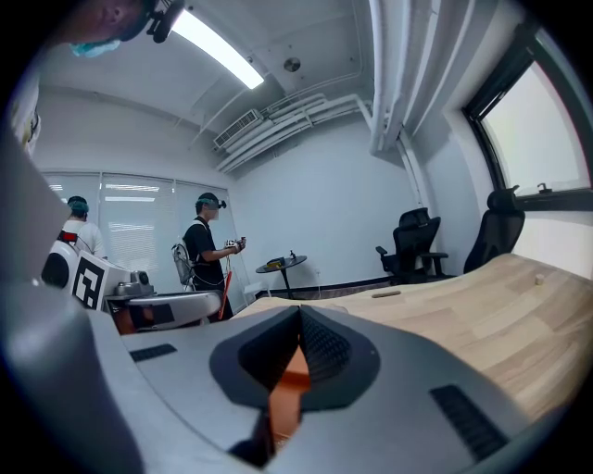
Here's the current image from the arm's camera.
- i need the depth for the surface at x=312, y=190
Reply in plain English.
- The camera sees the surface at x=312, y=190 at a depth of 86.0 inches.
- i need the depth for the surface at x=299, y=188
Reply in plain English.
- The camera sees the surface at x=299, y=188 at a depth of 89.0 inches.
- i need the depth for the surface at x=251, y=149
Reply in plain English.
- The camera sees the surface at x=251, y=149 at a depth of 84.4 inches.
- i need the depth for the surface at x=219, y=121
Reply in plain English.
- The camera sees the surface at x=219, y=121 at a depth of 73.2 inches.
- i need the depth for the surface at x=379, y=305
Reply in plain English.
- The camera sees the surface at x=379, y=305 at a depth of 17.4 inches.
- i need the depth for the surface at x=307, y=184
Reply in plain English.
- The camera sees the surface at x=307, y=184 at a depth of 87.0 inches.
